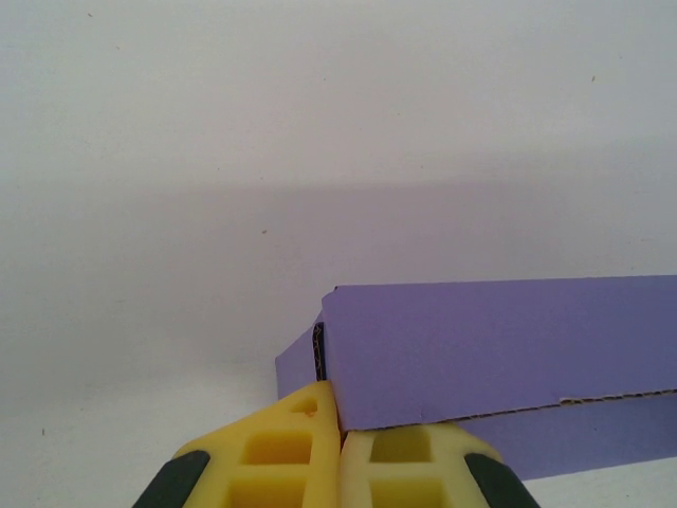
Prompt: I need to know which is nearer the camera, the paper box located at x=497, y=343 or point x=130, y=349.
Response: paper box located at x=497, y=343

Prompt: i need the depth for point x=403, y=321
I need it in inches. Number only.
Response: 3.6

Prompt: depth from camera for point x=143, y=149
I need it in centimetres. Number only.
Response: 20.1

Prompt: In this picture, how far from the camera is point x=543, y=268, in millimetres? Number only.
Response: 232

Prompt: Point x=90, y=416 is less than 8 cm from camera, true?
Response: Nope.

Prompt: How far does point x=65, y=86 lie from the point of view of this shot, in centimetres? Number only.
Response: 20.1

